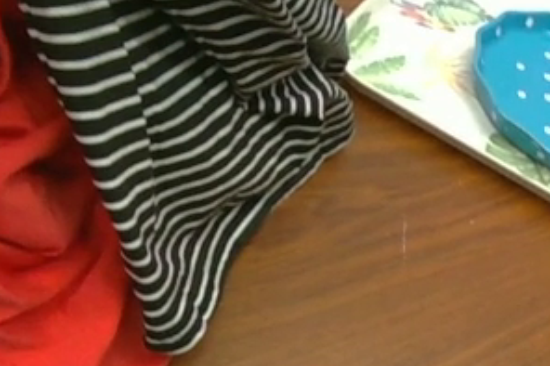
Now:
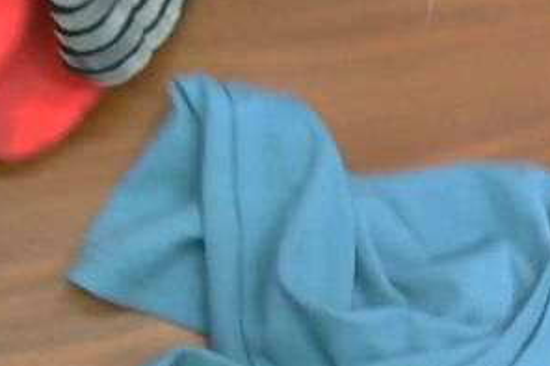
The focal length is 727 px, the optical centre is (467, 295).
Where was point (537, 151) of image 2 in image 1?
[514, 343]
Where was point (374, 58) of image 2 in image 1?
[369, 298]
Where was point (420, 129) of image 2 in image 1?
[416, 344]
